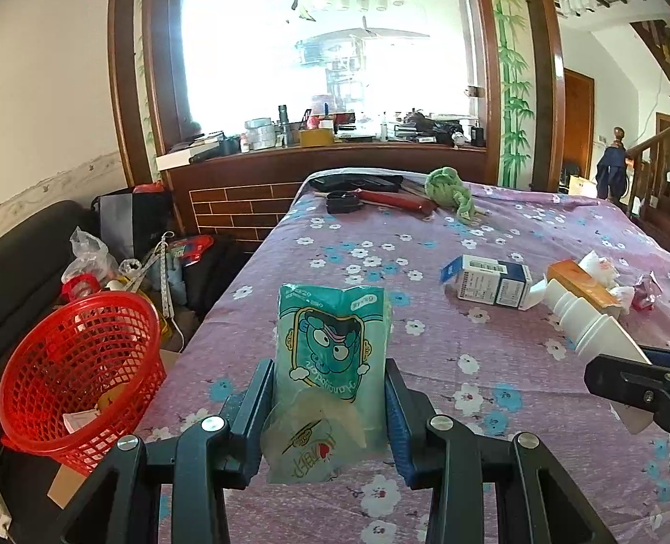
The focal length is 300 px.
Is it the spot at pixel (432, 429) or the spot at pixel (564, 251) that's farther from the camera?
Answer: the spot at pixel (564, 251)
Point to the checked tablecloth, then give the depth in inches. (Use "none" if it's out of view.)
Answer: none
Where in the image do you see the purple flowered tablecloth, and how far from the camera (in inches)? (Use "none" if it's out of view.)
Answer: (450, 240), 16 inches
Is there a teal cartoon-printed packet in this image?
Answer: yes
